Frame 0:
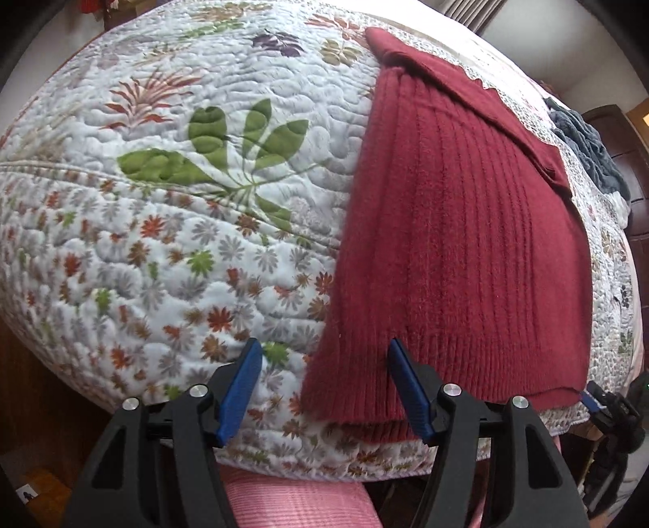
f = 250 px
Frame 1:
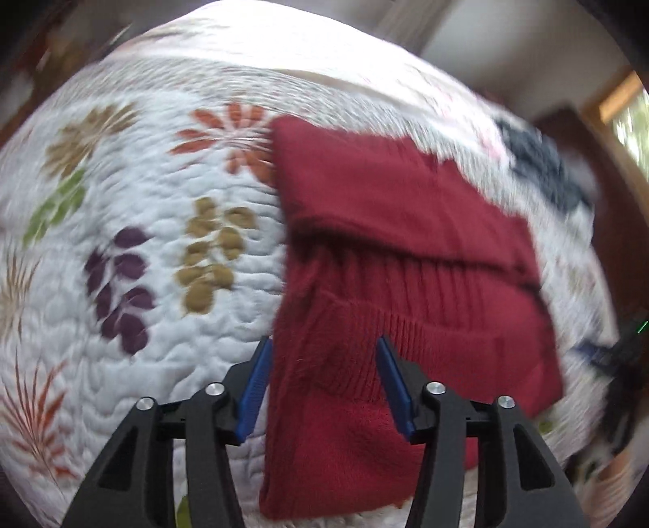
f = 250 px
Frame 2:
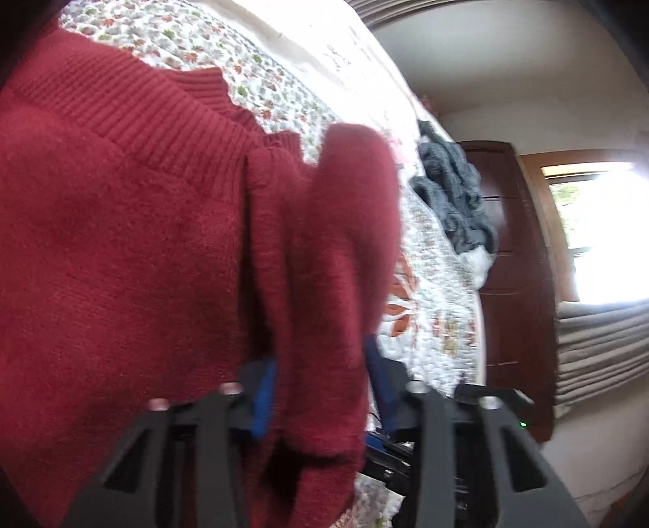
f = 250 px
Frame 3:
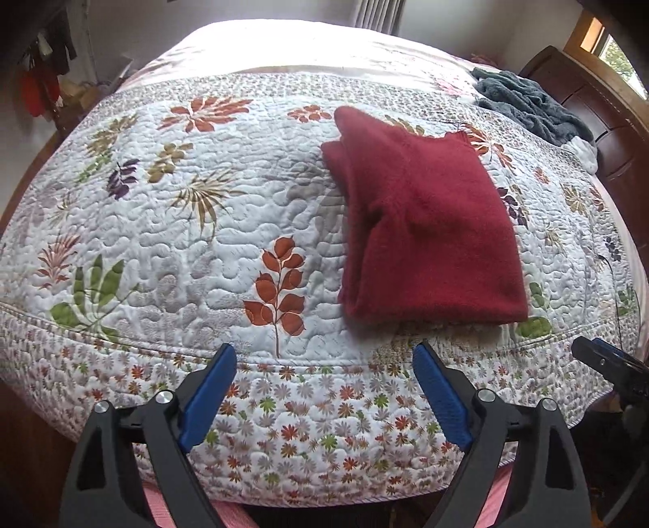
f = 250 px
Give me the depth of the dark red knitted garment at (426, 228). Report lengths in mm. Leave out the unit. 229
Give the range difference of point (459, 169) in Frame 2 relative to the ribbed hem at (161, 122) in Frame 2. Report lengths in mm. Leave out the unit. 654
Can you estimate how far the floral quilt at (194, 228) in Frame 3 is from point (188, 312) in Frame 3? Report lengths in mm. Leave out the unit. 91
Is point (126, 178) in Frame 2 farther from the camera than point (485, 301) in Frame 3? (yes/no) no
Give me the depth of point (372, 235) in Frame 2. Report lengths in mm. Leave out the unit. 109
